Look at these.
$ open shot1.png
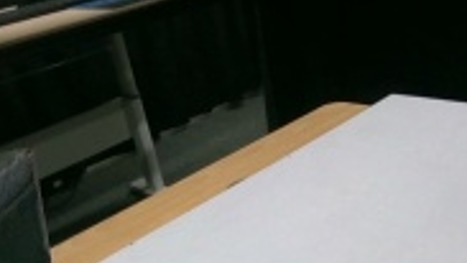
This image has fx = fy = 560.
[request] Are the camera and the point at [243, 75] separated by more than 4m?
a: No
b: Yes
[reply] a
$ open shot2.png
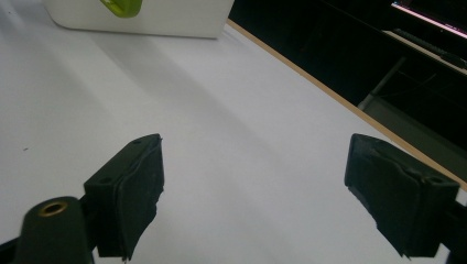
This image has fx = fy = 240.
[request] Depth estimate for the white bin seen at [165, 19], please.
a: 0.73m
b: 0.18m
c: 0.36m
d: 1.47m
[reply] c
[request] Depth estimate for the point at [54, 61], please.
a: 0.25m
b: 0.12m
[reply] a
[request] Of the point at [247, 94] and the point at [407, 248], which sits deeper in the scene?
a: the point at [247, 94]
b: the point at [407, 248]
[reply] a
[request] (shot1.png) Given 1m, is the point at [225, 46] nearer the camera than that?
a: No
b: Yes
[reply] a
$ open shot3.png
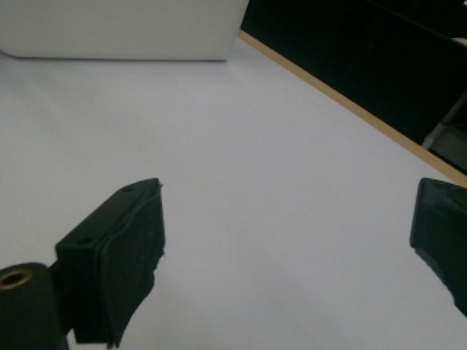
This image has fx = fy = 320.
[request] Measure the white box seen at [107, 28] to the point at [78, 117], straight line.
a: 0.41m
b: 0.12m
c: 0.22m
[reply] b
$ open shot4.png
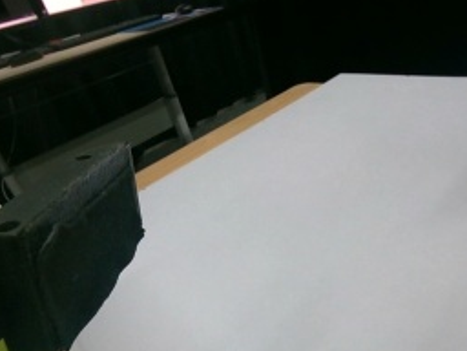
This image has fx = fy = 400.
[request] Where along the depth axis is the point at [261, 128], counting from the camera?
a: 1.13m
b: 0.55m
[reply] b
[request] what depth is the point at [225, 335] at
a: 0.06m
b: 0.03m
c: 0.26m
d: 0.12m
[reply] c
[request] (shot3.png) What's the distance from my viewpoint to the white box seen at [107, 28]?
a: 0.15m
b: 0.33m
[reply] b
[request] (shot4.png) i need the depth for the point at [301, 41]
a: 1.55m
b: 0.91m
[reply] a
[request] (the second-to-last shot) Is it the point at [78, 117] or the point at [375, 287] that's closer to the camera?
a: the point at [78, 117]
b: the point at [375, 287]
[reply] b
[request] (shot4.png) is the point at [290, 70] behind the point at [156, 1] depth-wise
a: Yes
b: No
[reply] b
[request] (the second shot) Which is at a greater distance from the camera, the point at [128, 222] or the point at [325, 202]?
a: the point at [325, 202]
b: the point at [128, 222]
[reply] a
